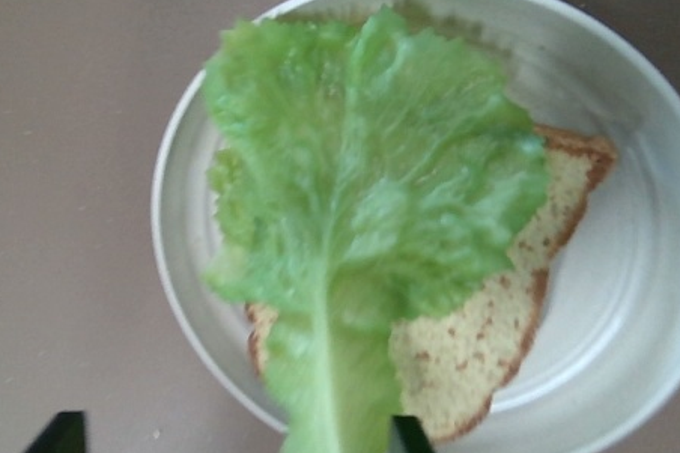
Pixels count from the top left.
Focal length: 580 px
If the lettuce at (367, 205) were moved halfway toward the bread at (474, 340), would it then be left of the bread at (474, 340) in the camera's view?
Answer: yes
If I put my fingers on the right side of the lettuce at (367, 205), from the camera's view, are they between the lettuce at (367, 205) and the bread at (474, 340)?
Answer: yes
